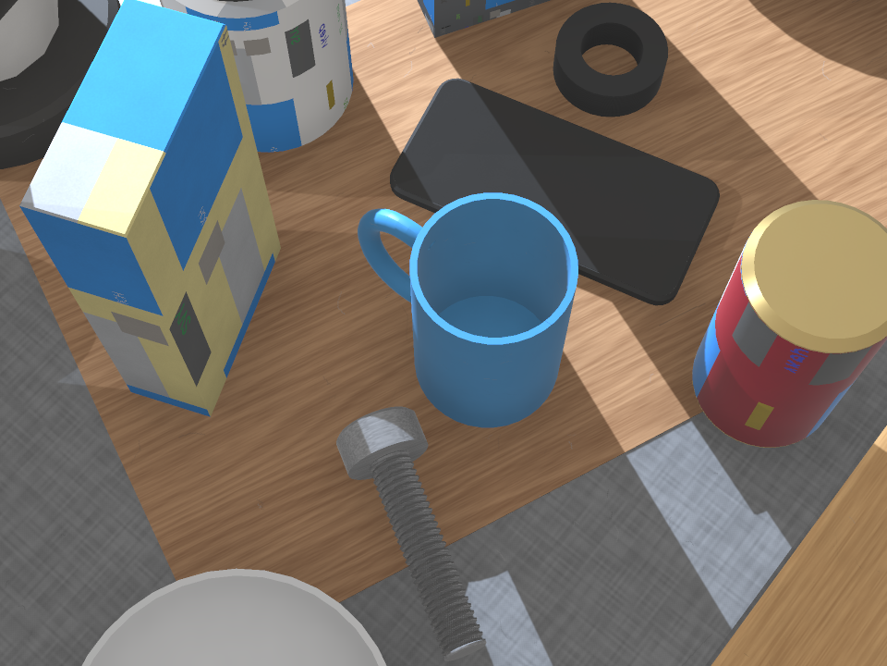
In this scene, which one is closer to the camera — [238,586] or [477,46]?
[238,586]

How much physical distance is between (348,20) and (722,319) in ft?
0.908

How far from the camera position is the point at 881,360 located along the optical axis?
25.18 inches

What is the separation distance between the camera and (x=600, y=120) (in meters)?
0.691

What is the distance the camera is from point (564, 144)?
0.676m

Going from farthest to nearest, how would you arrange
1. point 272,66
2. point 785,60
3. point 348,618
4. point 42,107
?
point 785,60, point 42,107, point 272,66, point 348,618

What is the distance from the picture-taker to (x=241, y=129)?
21.57 inches

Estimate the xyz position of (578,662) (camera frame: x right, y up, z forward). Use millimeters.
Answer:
(59, -143, 584)

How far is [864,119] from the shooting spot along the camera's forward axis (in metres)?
0.691

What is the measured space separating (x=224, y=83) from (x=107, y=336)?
0.408ft

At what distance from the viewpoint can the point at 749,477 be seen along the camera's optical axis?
617 mm

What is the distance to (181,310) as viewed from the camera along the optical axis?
54.0 cm

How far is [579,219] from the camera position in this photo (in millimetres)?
659

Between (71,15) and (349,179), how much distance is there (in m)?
0.161

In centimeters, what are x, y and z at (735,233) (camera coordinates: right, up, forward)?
(14.4, 4.9, 66.5)

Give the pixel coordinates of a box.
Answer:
(160,204)

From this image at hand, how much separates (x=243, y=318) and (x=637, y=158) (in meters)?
0.210
